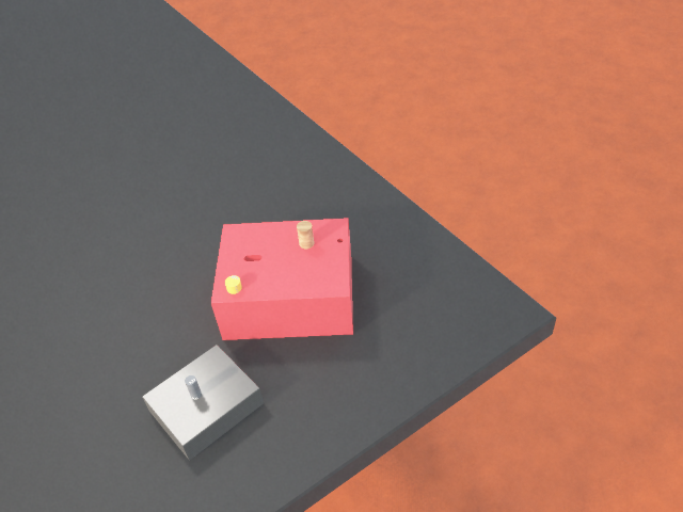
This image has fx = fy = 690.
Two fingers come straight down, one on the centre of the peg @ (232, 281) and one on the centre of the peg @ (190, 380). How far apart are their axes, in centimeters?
Approx. 9.6 centimetres
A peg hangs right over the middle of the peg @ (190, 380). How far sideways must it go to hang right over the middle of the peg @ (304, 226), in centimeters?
Approx. 17.1 centimetres
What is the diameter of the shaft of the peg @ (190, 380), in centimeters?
Approx. 0.9 centimetres
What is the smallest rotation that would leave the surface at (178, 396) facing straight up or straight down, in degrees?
Approx. 0°
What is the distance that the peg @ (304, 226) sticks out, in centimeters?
Approx. 2.3 centimetres
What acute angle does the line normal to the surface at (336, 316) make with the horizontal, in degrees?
Approx. 0°
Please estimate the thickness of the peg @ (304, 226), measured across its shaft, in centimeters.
Approx. 1.4 centimetres
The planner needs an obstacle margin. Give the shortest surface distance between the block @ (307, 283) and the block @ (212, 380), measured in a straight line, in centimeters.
Approx. 2.3 centimetres
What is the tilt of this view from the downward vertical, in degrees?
Approx. 43°
